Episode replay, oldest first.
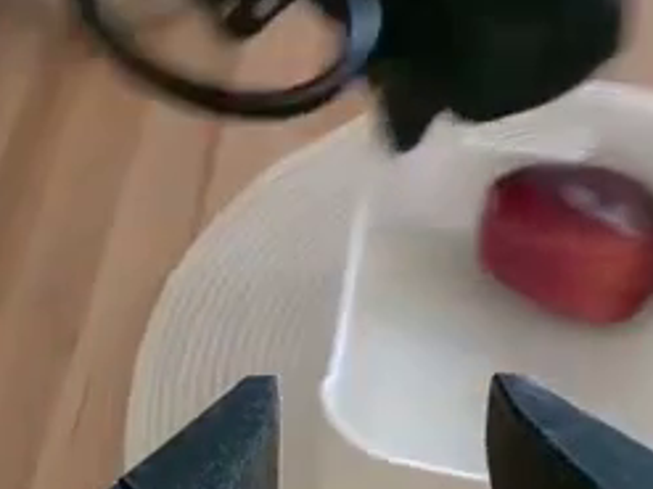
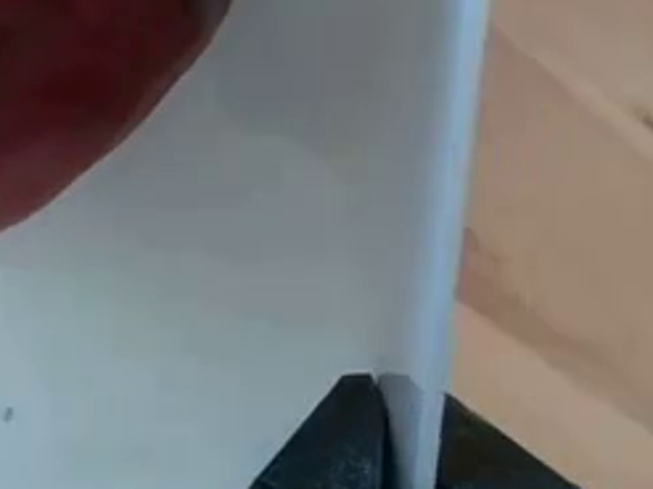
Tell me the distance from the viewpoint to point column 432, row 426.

about 8.8 cm

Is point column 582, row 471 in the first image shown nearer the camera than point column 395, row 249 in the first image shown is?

yes

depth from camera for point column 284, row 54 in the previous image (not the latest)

about 51.1 cm

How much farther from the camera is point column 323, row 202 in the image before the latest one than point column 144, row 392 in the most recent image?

25.7 cm

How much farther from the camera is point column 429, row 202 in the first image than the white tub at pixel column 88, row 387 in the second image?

24.2 cm

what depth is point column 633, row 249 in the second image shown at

about 17.5 cm

